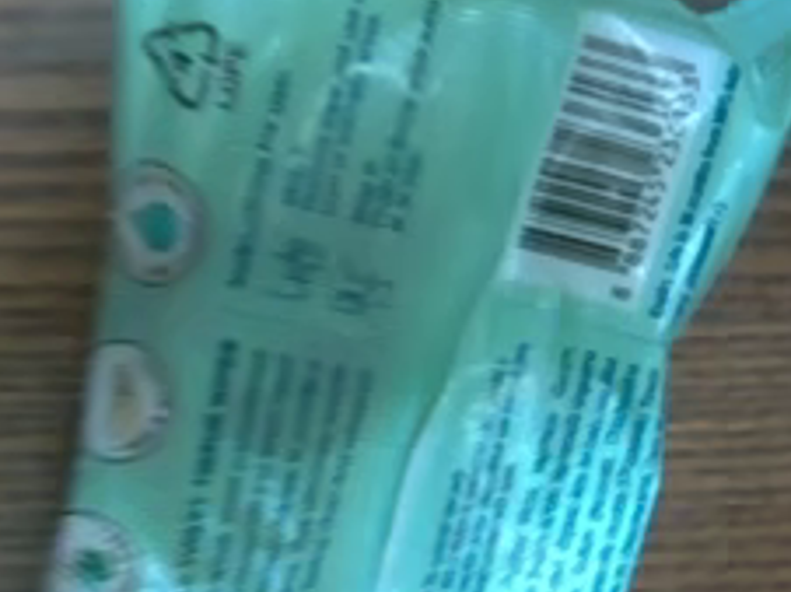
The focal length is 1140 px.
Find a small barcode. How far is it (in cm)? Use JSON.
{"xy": [635, 89], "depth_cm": 12.2}
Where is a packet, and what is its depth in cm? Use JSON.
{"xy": [456, 134], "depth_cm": 12.1}
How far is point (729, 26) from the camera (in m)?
0.130
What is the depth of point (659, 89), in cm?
12.3
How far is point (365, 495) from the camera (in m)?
0.127
